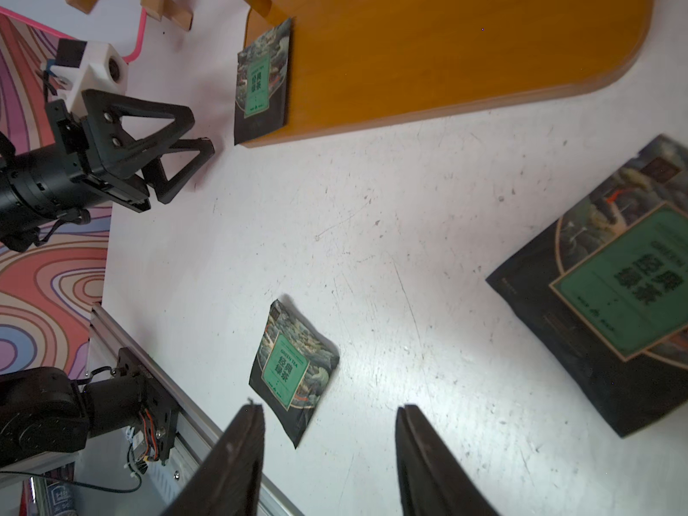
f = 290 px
| distant one of the point at (514, 171), the point at (183, 382) | The point at (183, 382) |
| real distance the point at (29, 91) to the point at (36, 172) | 42.5 cm |
| the point at (433, 434) or the point at (441, 121) farther away | The point at (441, 121) |
| distance from camera to the point at (29, 91) | 47.7 cm |
| 3D dist the point at (183, 382) to the point at (441, 121) | 37.3 cm |
